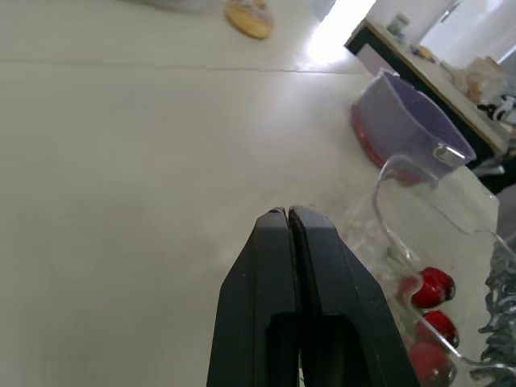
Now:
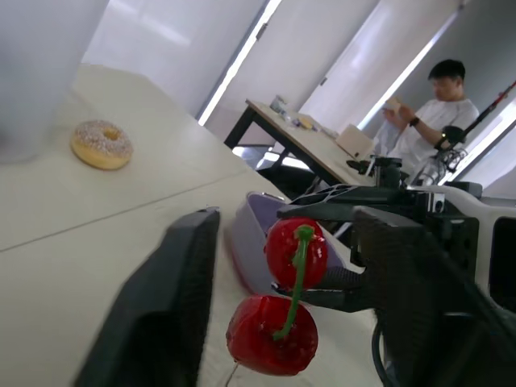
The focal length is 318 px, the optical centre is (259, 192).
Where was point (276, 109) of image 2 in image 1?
[393, 31]
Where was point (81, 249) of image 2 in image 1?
[242, 84]
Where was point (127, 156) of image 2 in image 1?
[270, 28]
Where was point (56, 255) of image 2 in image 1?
[226, 81]
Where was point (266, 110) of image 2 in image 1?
[383, 31]
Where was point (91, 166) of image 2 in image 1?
[241, 31]
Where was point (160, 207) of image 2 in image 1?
[296, 77]
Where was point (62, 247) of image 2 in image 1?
[229, 77]
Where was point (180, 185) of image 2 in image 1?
[310, 66]
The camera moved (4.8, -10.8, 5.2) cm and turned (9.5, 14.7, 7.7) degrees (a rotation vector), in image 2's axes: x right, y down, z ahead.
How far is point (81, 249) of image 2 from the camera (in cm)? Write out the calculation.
Match in image 1: (242, 84)
Lens distortion: small
Corrected for the turn = (242, 84) rotated by (-9.5, -14.7, -7.7) degrees = (148, 145)
Disparity in y = 145 − 249 = -104 px
Pixels from centre = 145 − 192 = -47 px
Depth = (focal length × move down − pixels from centre × move ahead) ÷ disparity = (318 × (-10.8) − (-47) × 5.2) ÷ (-104) = (-3434.4 − (-244.4)) ÷ (-104) = -3190 ÷ (-104) = 30.7 cm
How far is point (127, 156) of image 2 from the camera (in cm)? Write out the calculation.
Match in image 1: (270, 28)
Lens distortion: small
Corrected for the turn = (270, 28) rotated by (-9.5, -14.7, -7.7) degrees = (171, 91)
Disparity in y = 91 − 156 = -65 px
Pixels from centre = 91 − 192 = -101 px
Depth = (focal length × move down − pixels from centre × move ahead) ÷ disparity = (318 × (-10.8) − (-101) × 5.2) ÷ (-65) = (-3434.4 − (-525.2)) ÷ (-65) = -2909.2 ÷ (-65) = 44.8 cm
